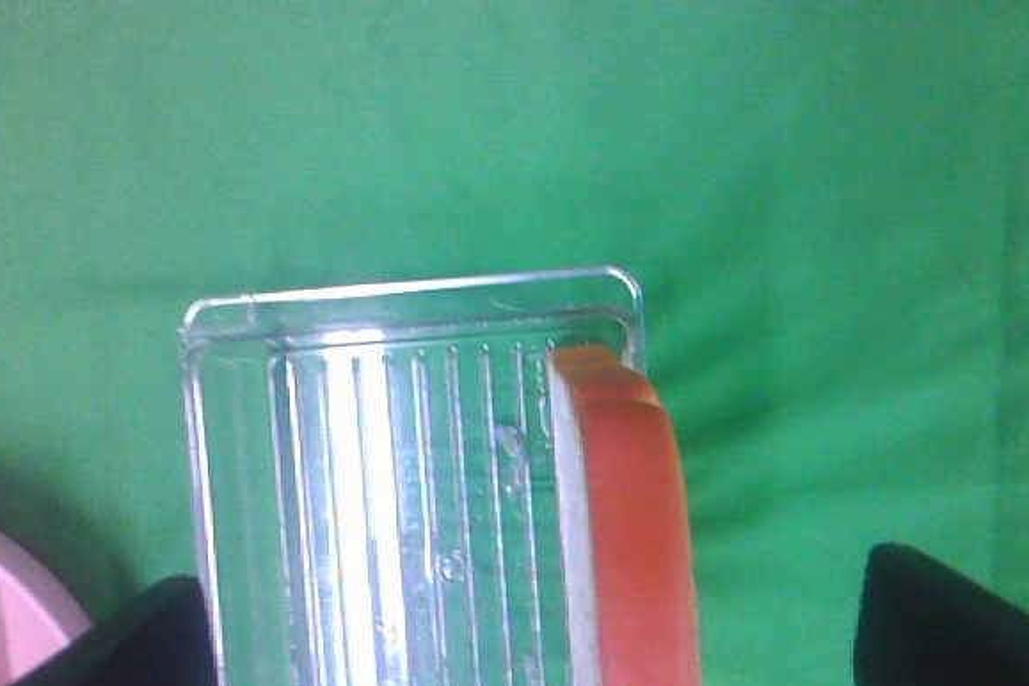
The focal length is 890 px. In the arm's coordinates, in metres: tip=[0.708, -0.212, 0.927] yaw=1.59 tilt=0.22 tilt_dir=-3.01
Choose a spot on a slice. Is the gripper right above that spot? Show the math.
Slice: pixel (633, 621)
Spot straight below the gripper: (518, 405)
Offset right in the image ≈ 0.021 m
Offset up in the image ≈ -0.015 m
Image right, in the arm's axes = (cos(yaw), sin(yaw)) = (cos(1.59), sin(1.59)) = (-0.019, 1.000)
Image up, in the arm's axes = (-sin(yaw), cos(yaw)) = (-1.000, -0.019)
Move = offset right × image right + offset up × image up = 0.021 × (-0.019, 1.000) + (-0.015) × (-1.000, -0.019) = (0.015, 0.021) m
Goal = tip + move = (0.708, -0.212) + (0.015, 0.021) = (0.723, -0.191) m
Length of the move = √(0.015² + 0.021²) = 0.026 m
Lined up (within 0.02 m)? 0.026 ≥ 0.02, so no
